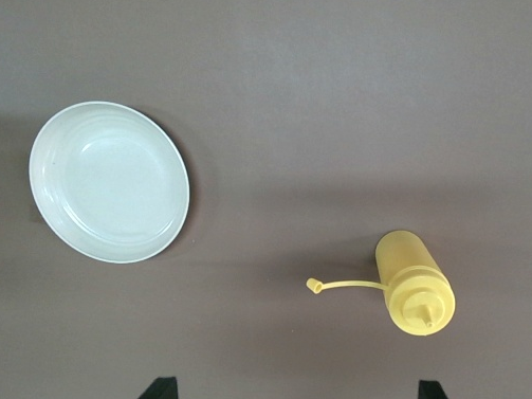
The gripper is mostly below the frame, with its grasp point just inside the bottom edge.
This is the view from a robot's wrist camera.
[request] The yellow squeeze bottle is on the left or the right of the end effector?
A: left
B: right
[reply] B
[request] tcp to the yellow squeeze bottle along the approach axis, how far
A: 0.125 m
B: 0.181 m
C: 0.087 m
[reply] B
